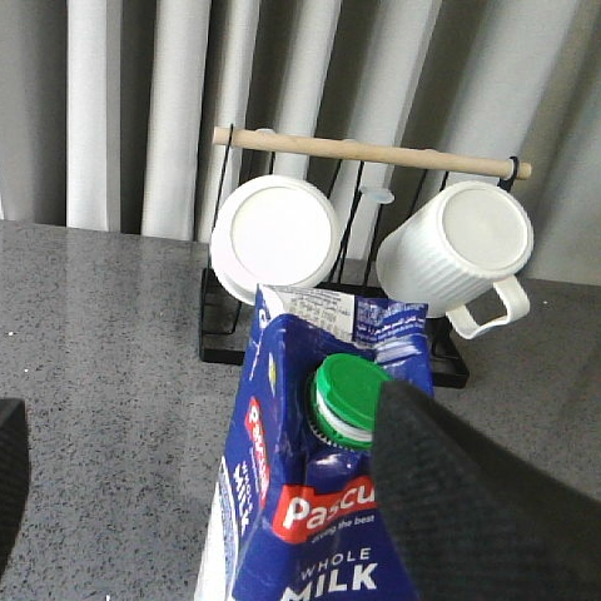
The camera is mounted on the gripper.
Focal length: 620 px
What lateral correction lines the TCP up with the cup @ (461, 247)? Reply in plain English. Seen from the wrist camera, the cup @ (461, 247) is offset from the fingertips by 17.2 centimeters right.
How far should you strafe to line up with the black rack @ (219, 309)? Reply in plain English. Measured left/right from the fingertips, the black rack @ (219, 309) sits 1.0 centimeters right.
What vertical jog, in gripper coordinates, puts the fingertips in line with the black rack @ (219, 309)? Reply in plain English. For the arm to point straight at the black rack @ (219, 309), its up/down shift in the gripper's own frame is 15.4 centimeters down.
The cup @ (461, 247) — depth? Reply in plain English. As far as I can tell, the cup @ (461, 247) is 42.2 centimeters from the camera.
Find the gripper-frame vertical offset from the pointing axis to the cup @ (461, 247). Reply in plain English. The gripper's vertical error to the cup @ (461, 247), expressed in its own frame, is 5.8 centimeters down.
